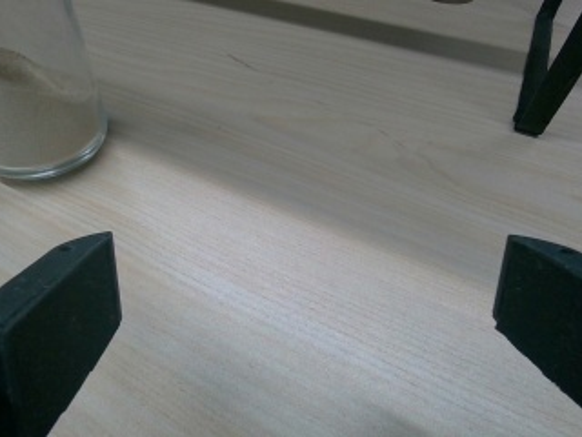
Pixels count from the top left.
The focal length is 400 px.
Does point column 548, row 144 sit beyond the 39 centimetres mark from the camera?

no

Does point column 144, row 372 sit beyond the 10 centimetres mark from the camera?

yes

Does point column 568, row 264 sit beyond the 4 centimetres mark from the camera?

yes

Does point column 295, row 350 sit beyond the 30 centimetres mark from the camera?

no

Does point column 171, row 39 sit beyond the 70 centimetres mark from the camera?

no

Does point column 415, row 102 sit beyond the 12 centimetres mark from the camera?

yes

